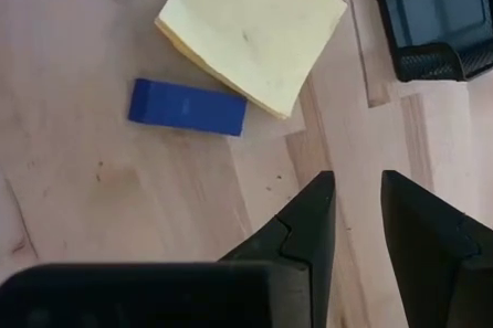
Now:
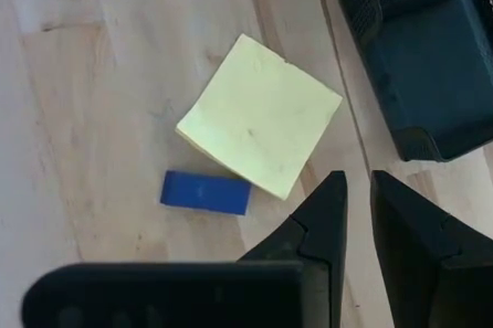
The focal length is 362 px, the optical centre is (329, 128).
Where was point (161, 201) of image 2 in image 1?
[130, 118]
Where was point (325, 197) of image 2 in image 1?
on the gripper
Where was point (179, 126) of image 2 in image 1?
[161, 17]
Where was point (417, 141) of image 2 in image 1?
[433, 59]
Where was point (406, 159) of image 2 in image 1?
[404, 80]
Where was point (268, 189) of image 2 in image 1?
[267, 106]
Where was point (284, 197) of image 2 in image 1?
[284, 116]
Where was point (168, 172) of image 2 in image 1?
[139, 81]
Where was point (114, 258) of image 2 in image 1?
[64, 192]
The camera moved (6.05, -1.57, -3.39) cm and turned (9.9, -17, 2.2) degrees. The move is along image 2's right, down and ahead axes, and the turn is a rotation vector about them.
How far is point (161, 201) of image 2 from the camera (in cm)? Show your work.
Same point in image 1: (130, 118)
Lens distortion: small
With the camera's turn undone = (130, 118) rotated by (-9.9, 17, -2.2) degrees = (253, 184)
Parallax in x = 253 - 161 = 92 px
Pixels from centre = 253 - 329 = -76 px
Depth = (focal length * move right - pixels from centre * move ahead) / parallax = (362 * 6.05 - (-76) * (-3.39)) / 92 = (2190.1 - 257.64) / 92 = 1932.46 / 92 = 21.0 cm
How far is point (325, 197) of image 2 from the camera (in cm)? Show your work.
Same point in image 1: it moves with the camera, so can't triangulate
Depth: about 8.5 cm
